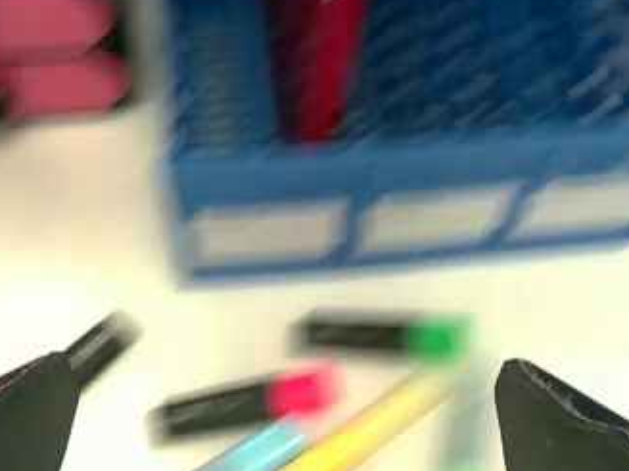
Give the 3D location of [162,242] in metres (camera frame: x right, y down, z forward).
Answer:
(-0.103, 0.005, 0.510)

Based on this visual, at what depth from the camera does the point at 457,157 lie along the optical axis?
414mm

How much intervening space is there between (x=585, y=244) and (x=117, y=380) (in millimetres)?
326

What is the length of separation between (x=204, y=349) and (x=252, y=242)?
74 mm

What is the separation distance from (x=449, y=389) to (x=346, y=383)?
6.4 centimetres

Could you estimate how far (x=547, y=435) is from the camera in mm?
119

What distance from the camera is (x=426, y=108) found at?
1.825 feet

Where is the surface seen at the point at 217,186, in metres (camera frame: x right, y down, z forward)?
(-0.053, -0.026, 0.411)

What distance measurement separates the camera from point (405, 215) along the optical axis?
0.461 m

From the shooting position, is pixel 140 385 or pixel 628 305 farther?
pixel 628 305

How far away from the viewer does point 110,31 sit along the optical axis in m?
0.510

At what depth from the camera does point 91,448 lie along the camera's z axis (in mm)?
429

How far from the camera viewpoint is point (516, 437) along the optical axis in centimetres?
13.5

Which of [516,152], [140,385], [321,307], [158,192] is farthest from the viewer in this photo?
[158,192]

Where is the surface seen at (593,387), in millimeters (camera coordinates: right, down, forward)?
(174, 95, 461)

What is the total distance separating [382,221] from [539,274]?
0.407 ft

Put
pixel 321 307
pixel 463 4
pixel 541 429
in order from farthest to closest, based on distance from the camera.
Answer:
1. pixel 463 4
2. pixel 321 307
3. pixel 541 429

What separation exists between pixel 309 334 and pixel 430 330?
0.246 feet

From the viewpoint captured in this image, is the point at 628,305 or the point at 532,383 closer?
the point at 532,383

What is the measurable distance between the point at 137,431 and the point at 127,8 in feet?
0.922

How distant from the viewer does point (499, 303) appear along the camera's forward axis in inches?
19.39

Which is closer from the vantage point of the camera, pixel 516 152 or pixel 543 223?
pixel 516 152

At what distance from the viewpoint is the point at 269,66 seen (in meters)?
0.583
